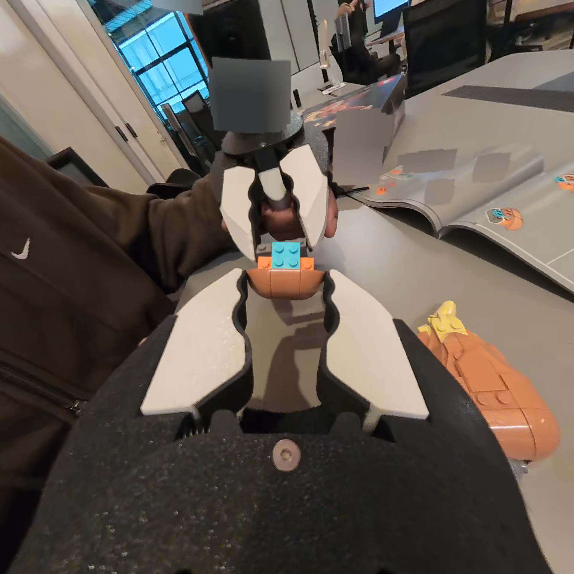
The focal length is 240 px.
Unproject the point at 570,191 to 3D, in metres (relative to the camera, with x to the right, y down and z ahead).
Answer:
(0.227, -0.076, 0.193)

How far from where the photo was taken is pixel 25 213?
240mm

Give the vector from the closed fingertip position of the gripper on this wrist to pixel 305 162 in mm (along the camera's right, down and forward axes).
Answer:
(14, -84, 33)

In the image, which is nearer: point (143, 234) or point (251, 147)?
point (251, 147)

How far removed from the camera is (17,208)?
23.5 centimetres

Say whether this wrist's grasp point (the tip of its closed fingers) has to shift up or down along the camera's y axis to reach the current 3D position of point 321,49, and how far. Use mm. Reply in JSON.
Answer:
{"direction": "up", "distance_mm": 1683}

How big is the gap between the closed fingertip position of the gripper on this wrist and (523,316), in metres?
0.166

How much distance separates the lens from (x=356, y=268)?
0.257 meters

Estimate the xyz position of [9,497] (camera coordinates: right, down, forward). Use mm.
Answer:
(-188, 142, 163)

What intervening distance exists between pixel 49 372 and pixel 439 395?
294 millimetres

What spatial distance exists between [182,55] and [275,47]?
5.283ft

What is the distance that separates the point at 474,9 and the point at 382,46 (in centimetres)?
293.5

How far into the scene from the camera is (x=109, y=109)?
98.98 inches

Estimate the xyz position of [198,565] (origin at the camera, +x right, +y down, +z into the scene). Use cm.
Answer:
(-1.4, 4.3, 3.7)

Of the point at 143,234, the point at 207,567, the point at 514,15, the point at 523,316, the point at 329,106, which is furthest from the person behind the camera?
the point at 514,15

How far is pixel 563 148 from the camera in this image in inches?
10.57

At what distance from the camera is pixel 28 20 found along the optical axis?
1.997 m

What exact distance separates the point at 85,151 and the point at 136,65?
3048 millimetres

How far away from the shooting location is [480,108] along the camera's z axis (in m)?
0.424

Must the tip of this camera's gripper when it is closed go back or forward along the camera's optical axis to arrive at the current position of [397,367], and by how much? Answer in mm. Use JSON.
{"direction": "back", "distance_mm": 70}

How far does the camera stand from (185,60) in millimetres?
4226

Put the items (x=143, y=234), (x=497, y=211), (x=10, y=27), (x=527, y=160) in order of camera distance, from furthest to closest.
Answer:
(x=10, y=27) → (x=143, y=234) → (x=527, y=160) → (x=497, y=211)

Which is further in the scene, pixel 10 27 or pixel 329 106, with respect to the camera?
pixel 10 27

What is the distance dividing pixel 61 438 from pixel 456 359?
298 millimetres

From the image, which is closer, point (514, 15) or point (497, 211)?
point (497, 211)

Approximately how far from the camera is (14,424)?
18.0 centimetres

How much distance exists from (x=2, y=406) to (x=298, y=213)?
0.259 m
